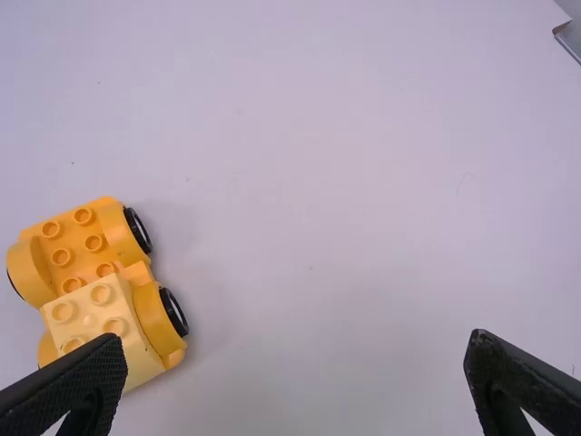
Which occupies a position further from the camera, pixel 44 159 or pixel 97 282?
pixel 44 159

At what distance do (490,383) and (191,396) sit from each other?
14.5 cm

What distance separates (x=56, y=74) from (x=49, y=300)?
0.15 meters

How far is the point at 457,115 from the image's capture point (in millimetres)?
254

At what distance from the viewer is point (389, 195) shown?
0.23 m

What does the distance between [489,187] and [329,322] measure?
143 millimetres

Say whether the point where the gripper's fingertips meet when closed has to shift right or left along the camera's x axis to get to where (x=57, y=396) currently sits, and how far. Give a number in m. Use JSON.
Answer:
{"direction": "left", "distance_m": 0.047}

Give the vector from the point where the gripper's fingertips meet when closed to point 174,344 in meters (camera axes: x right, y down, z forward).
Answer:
(-0.054, 0.021, 0.068)

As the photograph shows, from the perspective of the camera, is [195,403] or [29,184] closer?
[195,403]

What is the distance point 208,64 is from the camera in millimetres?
245

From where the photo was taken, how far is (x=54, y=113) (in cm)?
22.1

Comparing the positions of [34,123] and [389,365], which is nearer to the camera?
[389,365]

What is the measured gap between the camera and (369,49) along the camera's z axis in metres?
0.27

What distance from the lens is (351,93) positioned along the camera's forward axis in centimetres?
25.0

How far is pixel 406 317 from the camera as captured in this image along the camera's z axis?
0.664 feet

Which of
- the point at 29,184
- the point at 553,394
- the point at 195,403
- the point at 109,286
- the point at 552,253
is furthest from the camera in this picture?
the point at 552,253

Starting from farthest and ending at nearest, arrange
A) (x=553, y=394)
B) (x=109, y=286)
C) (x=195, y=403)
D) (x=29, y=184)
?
1. (x=29, y=184)
2. (x=195, y=403)
3. (x=109, y=286)
4. (x=553, y=394)

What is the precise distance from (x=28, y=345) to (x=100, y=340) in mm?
130

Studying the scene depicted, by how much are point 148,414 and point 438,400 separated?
0.493 feet

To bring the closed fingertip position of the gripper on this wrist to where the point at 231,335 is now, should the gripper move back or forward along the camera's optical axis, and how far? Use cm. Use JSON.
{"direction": "forward", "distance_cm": 9.5}

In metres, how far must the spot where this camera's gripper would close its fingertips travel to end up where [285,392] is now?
0.10

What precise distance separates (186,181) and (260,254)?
64 mm

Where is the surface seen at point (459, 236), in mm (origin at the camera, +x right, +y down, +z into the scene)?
(106, 9, 223)

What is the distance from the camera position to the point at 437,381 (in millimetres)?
193

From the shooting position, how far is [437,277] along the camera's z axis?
212mm

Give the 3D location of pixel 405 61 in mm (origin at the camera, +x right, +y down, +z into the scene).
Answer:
(85, -120, 265)

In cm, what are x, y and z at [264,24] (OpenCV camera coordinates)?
(-2.0, -14.7, 26.2)
